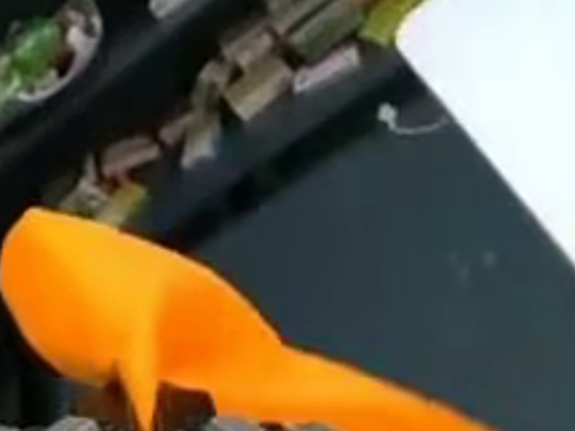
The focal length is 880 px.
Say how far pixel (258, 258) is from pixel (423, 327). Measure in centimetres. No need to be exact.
45cm
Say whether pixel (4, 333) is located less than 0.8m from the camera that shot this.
no
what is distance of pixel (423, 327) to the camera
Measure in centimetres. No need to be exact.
164cm
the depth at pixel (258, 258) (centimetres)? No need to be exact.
196cm
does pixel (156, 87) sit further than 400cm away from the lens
no
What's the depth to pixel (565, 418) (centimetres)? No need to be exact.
143cm
